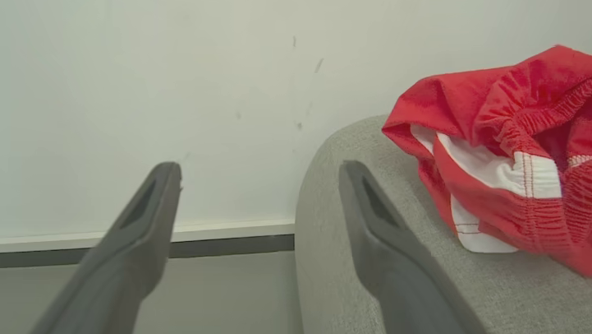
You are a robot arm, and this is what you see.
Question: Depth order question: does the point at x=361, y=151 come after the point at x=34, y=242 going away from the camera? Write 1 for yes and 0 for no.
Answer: 0

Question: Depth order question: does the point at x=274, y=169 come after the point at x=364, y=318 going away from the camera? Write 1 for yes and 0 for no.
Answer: 1

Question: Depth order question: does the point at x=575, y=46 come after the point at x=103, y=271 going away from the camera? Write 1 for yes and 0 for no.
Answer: 1

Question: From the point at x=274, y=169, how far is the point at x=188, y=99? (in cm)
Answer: 17.3

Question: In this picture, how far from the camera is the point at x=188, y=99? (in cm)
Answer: 56.8

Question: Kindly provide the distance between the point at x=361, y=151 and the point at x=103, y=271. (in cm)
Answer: 33.4

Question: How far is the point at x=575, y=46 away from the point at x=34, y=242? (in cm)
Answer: 91.1

